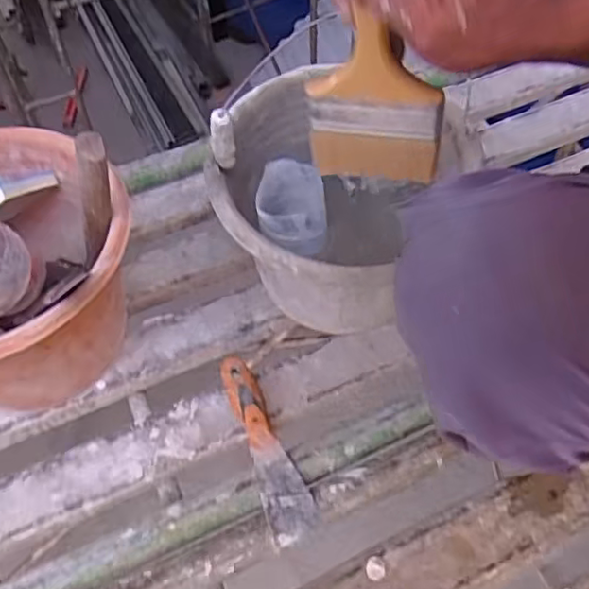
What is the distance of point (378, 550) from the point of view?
0.599 metres

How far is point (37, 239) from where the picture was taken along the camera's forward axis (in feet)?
2.460

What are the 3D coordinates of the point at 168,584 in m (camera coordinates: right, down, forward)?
(-0.114, 0.263, 0.593)

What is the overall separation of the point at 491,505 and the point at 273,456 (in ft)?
0.710

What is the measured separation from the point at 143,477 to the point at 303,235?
0.292m

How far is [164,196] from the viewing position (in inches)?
33.86

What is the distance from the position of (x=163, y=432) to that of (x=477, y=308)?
44.0 centimetres

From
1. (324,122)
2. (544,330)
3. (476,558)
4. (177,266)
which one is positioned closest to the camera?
(544,330)

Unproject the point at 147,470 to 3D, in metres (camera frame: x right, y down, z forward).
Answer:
(-0.147, 0.175, 0.651)

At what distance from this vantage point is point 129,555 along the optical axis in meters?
0.608

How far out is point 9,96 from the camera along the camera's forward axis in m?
2.135

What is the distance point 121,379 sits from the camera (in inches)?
27.89

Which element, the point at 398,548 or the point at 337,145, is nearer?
the point at 337,145

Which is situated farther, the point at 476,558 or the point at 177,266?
the point at 177,266

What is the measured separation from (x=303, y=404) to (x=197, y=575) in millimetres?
192

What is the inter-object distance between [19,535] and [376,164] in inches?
19.19

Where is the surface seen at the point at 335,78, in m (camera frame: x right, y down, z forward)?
(0.028, -0.151, 0.433)

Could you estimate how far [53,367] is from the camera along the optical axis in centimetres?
62.4

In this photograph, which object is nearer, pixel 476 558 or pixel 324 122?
pixel 324 122

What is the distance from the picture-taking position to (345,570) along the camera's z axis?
59.4 centimetres

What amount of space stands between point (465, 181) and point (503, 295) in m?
0.087

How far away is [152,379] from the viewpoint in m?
0.717

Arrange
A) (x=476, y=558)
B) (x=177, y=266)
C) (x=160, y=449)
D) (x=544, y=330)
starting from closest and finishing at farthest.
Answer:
1. (x=544, y=330)
2. (x=476, y=558)
3. (x=160, y=449)
4. (x=177, y=266)
